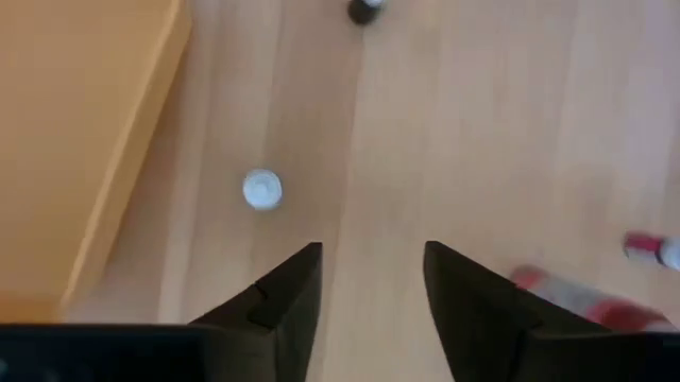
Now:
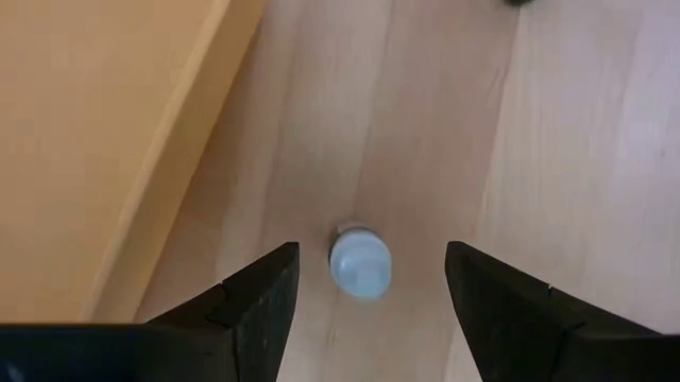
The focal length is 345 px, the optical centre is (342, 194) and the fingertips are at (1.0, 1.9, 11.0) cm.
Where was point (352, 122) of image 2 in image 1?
[257, 109]
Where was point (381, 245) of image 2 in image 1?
[277, 179]
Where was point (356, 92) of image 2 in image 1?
[259, 88]
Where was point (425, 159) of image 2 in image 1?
[308, 132]
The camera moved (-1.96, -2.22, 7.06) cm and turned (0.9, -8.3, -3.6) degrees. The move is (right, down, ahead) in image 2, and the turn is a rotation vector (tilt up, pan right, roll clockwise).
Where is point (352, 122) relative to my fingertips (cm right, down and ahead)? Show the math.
Match in image 1: (257, 109)
Lens distortion: small
Without the rotation = (257, 109) rotated by (-0.9, 8.3, 3.6) degrees = (314, 113)
Shift in x = 314 - 352 = -38 px
Pixels from centre = 314 - 342 = -28 px
Depth = (focal length * move right - pixels from centre * move ahead) / shift = (345 * (-1.96) - (-28) * 7.06) / (-38) = (-676.2 - (-197.68)) / (-38) = -478.52 / (-38) = 12.6 cm
Right of the camera = (x - centre x) * depth / focal length = (352 - 342) * 12.6 / 345 = 0.4 cm
Down from the camera = (y - centre y) * depth / focal length = (122 - 194) * 12.6 / 345 = -2.6 cm
Offset = (right, down, depth) - fingertips = (0.4, -2.6, 12.6) - (1.0, 1.9, 11.0) = (-0.6, -4.5, 1.6) cm
Would closing now pinch that exact spot? no
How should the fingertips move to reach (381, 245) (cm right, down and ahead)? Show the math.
Match in image 1: (277, 179)
Lens distortion: small
Without the rotation = (277, 179) rotated by (-0.9, 8.3, 3.6) degrees = (329, 182)
Shift in y = 182 - 245 = -63 px
Pixels from centre = 182 - 194 = -12 px
Depth = (focal length * move down - pixels from centre * move ahead) / shift = (345 * (-2.22) - (-12) * 7.06) / (-63) = (-765.9 - (-84.72)) / (-63) = -681.18 / (-63) = 10.8 cm
Right of the camera = (x - centre x) * depth / focal length = (381 - 342) * 10.8 / 345 = 1.2 cm
Down from the camera = (y - centre y) * depth / focal length = (245 - 194) * 10.8 / 345 = 1.6 cm
Offset = (right, down, depth) - fingertips = (1.2, 1.6, 10.8) - (1.0, 1.9, 11.0) = (0.2, -0.3, -0.2) cm
Would closing now pinch that exact spot? yes
